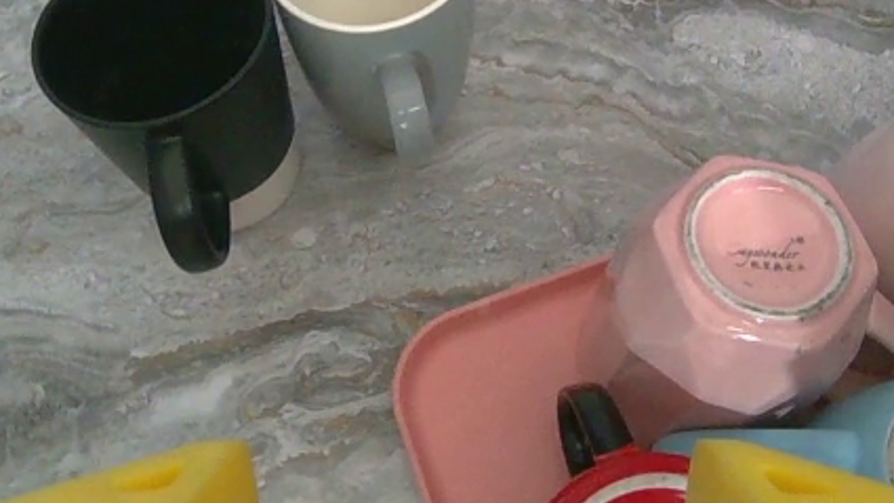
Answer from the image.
Prompt: For someone standing behind the camera and looking the same way, is the black mug located at (156, 47) to their left or right?
[1] right
[2] left
Response: 2

Prompt: Is it untrue that the black mug located at (156, 47) is not right of the light blue mug located at (884, 432)?
[1] no
[2] yes
Response: 1

Prompt: Cutting a taut straight cable from the camera to each object, which object, the black mug located at (156, 47) or the light blue mug located at (884, 432), gets the shorter cable?
[1] the light blue mug
[2] the black mug
Response: 1

Prompt: If your eyes travel up the frame, which of the light blue mug located at (884, 432) or the black mug located at (156, 47) is the final one they meet?
[1] the black mug
[2] the light blue mug
Response: 1

